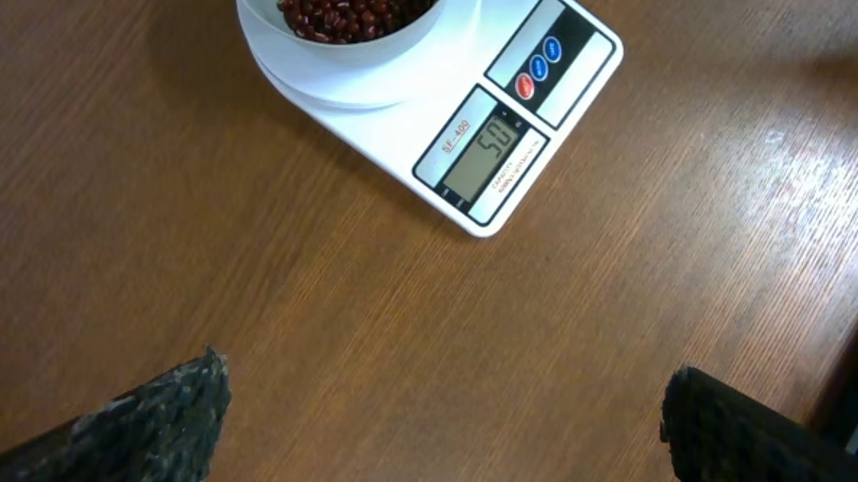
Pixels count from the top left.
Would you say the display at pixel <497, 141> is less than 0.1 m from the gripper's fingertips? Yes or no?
No.
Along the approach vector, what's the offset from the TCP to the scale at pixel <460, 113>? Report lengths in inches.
8.2 in.
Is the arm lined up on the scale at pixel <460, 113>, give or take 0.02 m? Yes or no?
Yes.
